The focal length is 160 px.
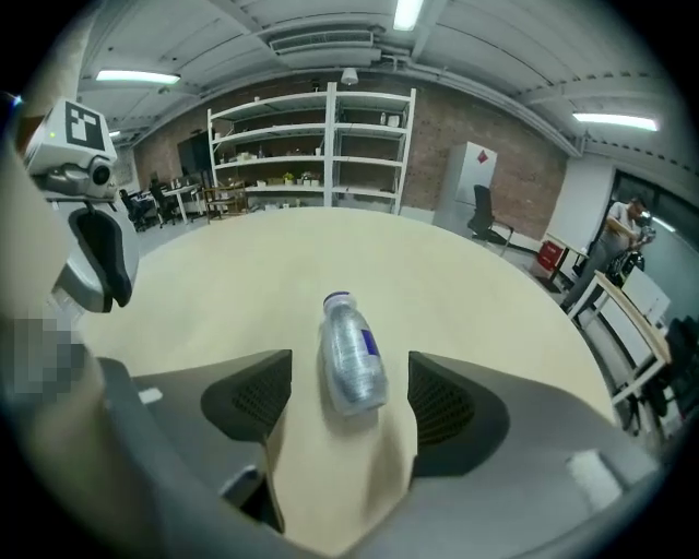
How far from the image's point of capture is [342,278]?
24.5cm

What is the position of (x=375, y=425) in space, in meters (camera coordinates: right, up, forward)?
(0.018, -0.114, 0.100)

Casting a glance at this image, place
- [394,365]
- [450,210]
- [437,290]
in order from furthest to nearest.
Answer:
[450,210] → [437,290] → [394,365]

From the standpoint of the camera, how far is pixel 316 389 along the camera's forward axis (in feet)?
0.397

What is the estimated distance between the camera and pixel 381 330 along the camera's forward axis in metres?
0.176

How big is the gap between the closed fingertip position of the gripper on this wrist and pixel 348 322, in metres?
0.030

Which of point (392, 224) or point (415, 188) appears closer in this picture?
point (392, 224)

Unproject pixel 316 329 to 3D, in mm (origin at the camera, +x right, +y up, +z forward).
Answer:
(-37, -57, 171)

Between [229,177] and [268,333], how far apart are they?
3.754 metres

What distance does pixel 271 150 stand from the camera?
7.337ft

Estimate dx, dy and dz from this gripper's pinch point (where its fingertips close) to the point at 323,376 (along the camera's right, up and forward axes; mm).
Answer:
(-17, -34, 25)

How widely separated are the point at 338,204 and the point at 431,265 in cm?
270.9

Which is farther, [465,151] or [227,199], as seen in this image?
[227,199]

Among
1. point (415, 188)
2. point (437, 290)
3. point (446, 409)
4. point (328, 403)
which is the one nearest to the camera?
point (446, 409)

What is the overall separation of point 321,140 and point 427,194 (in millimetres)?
1919

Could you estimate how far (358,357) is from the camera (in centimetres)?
10.9

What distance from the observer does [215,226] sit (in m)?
0.386

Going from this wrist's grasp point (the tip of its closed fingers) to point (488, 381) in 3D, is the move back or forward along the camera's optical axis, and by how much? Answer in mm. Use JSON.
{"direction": "back", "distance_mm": 73}

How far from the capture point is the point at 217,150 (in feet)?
6.846

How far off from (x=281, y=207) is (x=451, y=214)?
263.7 centimetres

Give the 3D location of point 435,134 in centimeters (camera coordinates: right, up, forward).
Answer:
(128.7, 216.1, 191.7)

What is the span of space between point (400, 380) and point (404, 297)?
0.115m

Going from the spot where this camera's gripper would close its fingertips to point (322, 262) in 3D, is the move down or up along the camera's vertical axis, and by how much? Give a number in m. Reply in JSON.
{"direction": "up", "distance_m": 0.076}

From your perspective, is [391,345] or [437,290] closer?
[391,345]

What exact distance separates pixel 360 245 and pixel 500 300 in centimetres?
28.0

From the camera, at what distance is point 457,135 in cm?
185.5

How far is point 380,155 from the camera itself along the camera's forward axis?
2188mm
